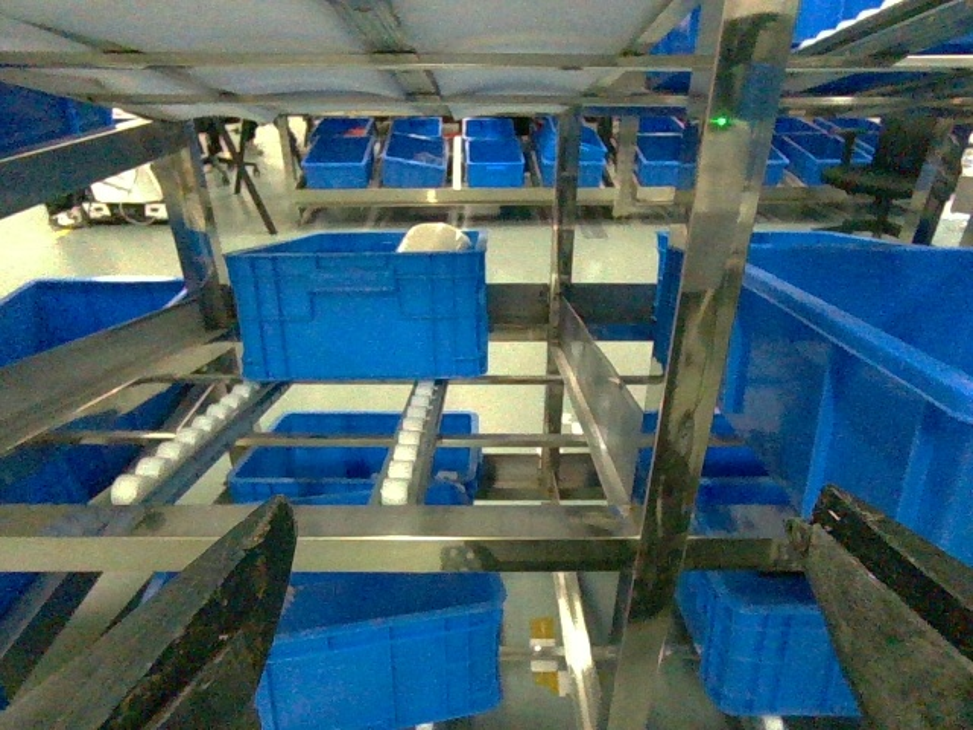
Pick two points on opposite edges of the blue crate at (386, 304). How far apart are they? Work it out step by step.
Actual span ≈ 30.5 cm
Endpoints: (237, 308), (485, 303)
Span in the image = √((485 - 237)² + (308 - 303)²) = 248 px
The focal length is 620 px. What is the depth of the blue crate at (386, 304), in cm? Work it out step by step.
Depth = focal length × actual span / span in the image = 620 × 30.5 / 248 = 76.2 cm
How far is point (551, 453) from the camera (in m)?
1.316
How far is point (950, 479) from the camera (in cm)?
31.3
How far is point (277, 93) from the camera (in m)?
0.729
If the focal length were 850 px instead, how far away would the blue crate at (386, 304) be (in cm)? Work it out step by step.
Depth = focal length × actual span / span in the image = 850 × 30.5 / 248 = 104.5 cm
